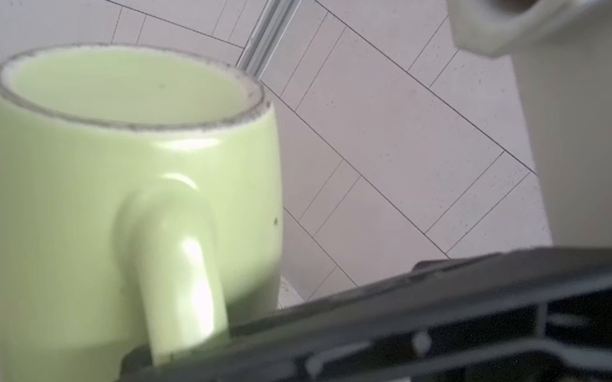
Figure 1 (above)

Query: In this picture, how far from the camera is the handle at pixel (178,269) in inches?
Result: approximately 2.3 inches
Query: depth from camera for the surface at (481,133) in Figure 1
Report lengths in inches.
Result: approximately 23.7 inches
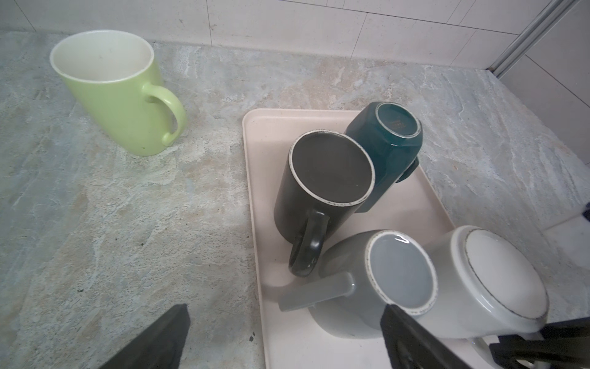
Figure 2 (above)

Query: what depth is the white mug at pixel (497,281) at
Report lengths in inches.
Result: approximately 6.5 inches
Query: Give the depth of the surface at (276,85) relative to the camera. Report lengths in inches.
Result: approximately 15.1 inches
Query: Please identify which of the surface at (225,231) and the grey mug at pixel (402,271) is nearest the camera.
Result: the grey mug at pixel (402,271)
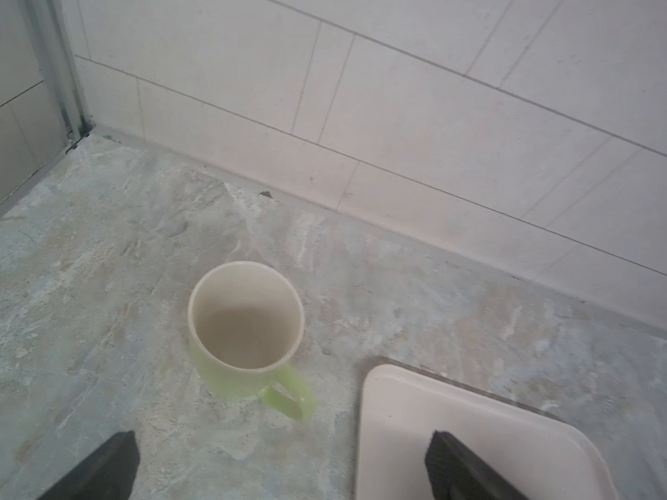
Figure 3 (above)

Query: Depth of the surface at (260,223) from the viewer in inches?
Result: approximately 15.7 inches
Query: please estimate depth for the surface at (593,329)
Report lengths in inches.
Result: approximately 19.7 inches
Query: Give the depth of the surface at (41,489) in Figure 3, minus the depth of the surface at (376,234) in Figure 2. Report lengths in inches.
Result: 1.4 inches
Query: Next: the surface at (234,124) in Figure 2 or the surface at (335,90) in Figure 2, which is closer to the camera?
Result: the surface at (234,124) in Figure 2
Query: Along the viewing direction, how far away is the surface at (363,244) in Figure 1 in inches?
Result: approximately 26.8 inches
